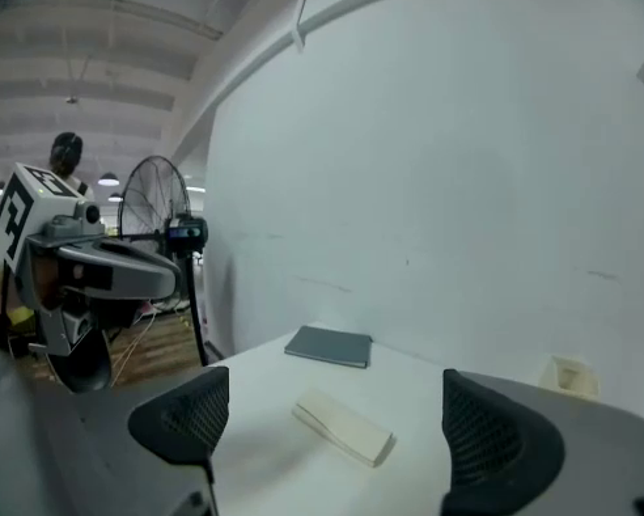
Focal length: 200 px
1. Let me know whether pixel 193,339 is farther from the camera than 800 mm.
yes
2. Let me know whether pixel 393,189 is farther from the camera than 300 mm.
yes
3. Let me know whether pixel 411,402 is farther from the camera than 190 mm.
yes
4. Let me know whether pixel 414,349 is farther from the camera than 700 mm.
no
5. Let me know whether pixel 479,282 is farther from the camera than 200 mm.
yes
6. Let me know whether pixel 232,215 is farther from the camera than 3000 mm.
no
